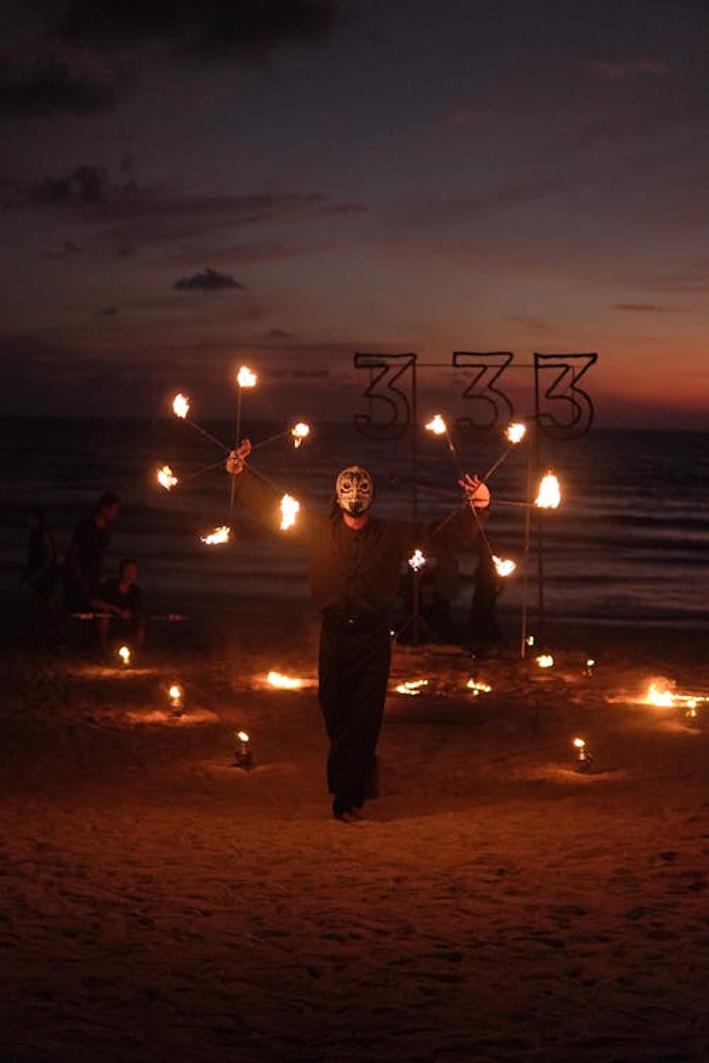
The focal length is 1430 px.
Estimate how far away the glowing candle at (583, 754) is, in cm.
1016.4
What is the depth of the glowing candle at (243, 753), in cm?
1048.4
